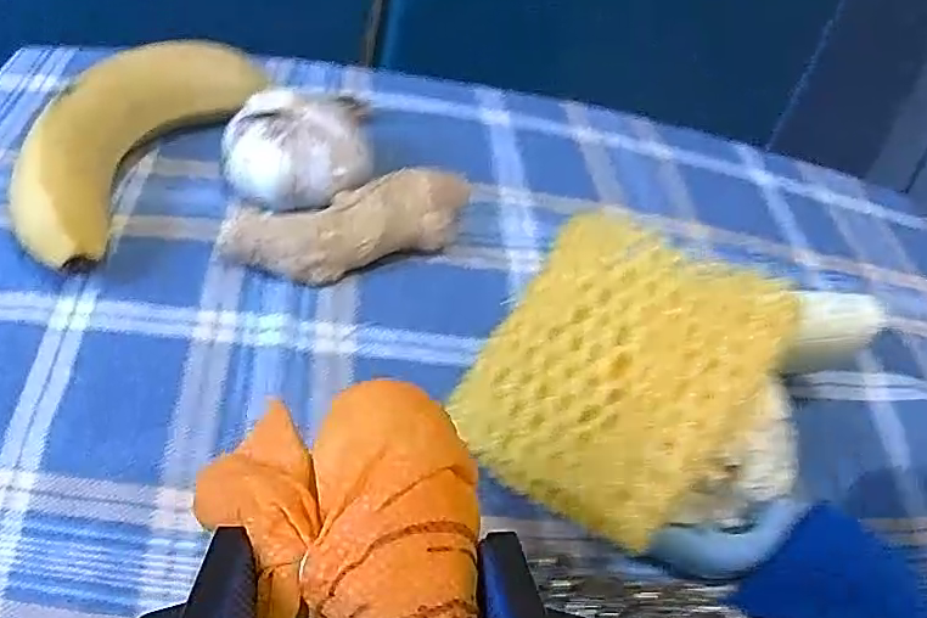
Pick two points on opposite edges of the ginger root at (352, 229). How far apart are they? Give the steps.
Physical span: about 8.9 cm
Edges: (227, 259), (465, 203)
Span in the image = sqrt((465 - 227)^2 + (259 - 203)^2) = 244 px
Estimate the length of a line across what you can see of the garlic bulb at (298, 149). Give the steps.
Physical span: about 5.4 cm
Edges: (223, 149), (369, 149)
Span in the image = 369 - 223 = 146 px
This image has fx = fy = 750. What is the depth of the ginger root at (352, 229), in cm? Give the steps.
Depth = focal length * physical span / span in the image = 750 * 8.9 / 244 = 27.4 cm
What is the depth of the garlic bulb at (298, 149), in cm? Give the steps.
Depth = focal length * physical span / span in the image = 750 * 5.4 / 146 = 27.7 cm
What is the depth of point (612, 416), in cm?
17.4
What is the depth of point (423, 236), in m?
0.263
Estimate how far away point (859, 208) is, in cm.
37.2
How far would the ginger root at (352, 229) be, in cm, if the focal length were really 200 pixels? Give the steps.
Depth = focal length * physical span / span in the image = 200 * 8.9 / 244 = 7.3 cm
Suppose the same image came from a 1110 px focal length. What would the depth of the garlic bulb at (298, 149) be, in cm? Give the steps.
Depth = focal length * physical span / span in the image = 1110 * 5.4 / 146 = 41.1 cm
